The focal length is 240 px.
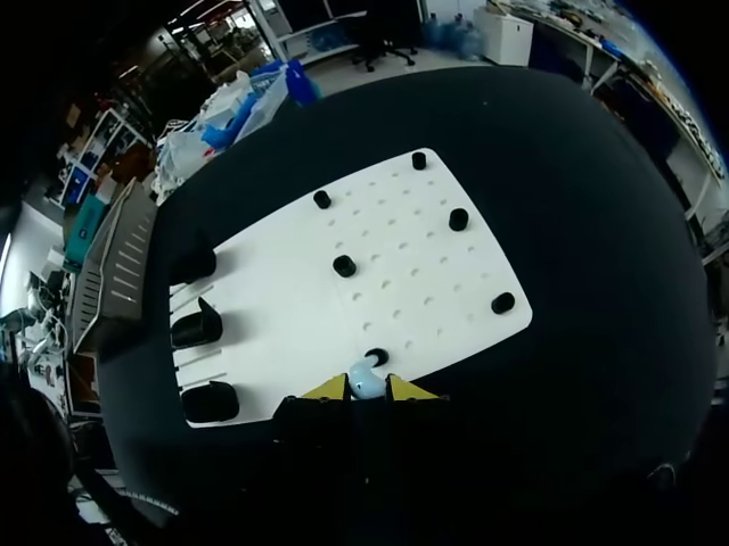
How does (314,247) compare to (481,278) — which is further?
(314,247)

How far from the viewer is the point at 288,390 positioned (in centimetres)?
14.4

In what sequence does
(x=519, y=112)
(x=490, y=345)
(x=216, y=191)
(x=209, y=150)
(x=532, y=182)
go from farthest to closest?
(x=209, y=150)
(x=216, y=191)
(x=519, y=112)
(x=532, y=182)
(x=490, y=345)

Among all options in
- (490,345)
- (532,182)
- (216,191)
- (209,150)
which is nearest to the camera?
(490,345)

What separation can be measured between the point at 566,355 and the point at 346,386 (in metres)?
0.145

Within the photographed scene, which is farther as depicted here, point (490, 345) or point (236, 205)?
point (236, 205)

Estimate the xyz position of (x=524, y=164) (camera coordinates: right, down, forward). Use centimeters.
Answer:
(13.9, -10.9, 16.2)

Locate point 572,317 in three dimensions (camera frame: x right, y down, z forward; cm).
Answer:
(14.2, 2.3, 12.3)

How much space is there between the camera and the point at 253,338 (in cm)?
16.0

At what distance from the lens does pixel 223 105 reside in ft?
1.357

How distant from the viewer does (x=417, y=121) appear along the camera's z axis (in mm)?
200

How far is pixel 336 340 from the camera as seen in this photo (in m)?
0.147

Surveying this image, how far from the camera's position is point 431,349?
134 mm

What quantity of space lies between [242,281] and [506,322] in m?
0.194

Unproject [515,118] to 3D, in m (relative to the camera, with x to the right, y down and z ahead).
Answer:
(0.160, -0.184, 0.180)

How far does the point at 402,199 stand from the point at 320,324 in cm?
10.4

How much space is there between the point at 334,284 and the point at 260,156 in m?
0.205

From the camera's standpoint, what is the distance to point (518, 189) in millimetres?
157

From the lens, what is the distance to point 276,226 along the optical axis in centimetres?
18.2

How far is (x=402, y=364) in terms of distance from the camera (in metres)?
0.136

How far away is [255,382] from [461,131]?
11.09 inches

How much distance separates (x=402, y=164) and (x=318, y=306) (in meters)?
0.127

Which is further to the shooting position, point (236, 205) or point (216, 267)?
point (236, 205)
